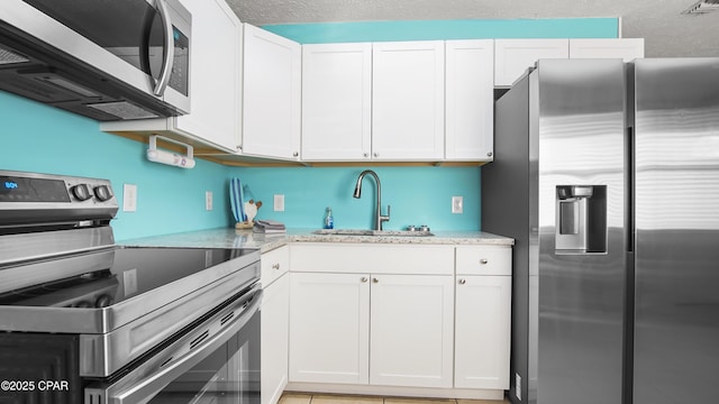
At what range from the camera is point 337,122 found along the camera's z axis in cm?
225

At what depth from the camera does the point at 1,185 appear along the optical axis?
2.88 feet

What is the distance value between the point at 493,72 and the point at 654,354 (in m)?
1.72

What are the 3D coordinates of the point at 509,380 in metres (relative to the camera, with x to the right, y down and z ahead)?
(0.83, 0.99, 1.88)

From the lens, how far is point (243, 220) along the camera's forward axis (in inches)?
93.7

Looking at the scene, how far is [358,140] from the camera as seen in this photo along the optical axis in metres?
2.24

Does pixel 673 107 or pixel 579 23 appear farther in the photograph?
pixel 579 23

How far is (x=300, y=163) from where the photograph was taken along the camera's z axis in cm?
239

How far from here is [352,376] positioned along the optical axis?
1.93m

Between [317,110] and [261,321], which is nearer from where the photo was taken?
[261,321]

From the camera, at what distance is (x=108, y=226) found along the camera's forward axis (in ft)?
4.11

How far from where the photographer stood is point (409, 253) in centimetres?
191

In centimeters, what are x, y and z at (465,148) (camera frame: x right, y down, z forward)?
(68, -34, 219)

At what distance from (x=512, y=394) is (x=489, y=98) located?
1736 millimetres

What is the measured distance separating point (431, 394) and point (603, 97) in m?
1.79

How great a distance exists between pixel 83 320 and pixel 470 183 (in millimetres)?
2312

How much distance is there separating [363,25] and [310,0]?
0.43 meters

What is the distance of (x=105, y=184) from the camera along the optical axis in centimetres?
125

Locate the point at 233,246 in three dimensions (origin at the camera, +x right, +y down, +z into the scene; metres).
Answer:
(-0.51, 0.18, 1.39)

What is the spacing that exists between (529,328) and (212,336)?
4.81 ft

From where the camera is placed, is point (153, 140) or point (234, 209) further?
point (234, 209)

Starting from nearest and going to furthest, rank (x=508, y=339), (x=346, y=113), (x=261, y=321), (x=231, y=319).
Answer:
(x=231, y=319) < (x=261, y=321) < (x=508, y=339) < (x=346, y=113)

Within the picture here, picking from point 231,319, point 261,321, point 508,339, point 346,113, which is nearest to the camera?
point 231,319
